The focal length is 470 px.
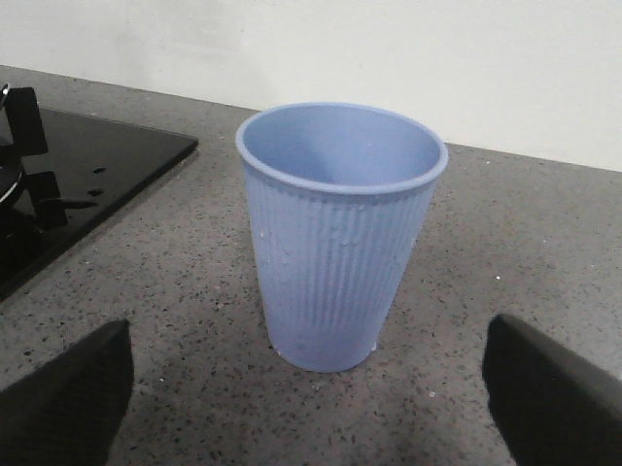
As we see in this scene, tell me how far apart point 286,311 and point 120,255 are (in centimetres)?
13.8

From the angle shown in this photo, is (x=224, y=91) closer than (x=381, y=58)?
No

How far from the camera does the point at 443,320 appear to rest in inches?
10.19

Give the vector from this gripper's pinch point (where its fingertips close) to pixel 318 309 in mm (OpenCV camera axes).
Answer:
(1, 2, 71)

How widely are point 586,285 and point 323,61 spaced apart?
29.9 centimetres

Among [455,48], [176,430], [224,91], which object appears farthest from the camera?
[224,91]

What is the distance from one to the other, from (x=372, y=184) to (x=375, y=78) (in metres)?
0.266

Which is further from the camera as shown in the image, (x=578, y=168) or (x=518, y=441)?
(x=578, y=168)

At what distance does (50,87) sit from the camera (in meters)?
0.514

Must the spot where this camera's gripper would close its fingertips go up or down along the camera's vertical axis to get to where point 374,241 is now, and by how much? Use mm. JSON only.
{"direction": "up", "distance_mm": 25}

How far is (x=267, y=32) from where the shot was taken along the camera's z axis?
0.462 meters

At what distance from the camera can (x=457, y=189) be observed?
1.256 ft

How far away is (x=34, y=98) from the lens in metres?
0.332

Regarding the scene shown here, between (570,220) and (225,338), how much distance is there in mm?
269

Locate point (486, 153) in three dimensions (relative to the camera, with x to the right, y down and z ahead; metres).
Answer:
(0.158, -0.063, 0.440)

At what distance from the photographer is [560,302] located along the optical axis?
0.915ft

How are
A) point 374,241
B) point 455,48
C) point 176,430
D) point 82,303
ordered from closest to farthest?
point 374,241 < point 176,430 < point 82,303 < point 455,48

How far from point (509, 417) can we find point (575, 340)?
0.580ft

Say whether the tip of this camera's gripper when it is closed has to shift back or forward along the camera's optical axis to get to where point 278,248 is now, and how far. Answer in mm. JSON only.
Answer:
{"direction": "forward", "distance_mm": 61}

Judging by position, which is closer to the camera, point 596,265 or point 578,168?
point 596,265

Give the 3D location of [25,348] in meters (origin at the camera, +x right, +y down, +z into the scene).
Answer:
(-0.136, 0.059, 0.226)

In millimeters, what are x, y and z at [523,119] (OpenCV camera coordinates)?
(188, -93, 432)

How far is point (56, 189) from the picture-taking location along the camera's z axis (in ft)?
1.085

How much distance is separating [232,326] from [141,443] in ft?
0.226

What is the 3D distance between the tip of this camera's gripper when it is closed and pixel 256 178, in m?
0.072

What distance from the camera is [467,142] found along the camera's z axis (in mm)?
456

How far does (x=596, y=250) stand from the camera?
0.326 metres
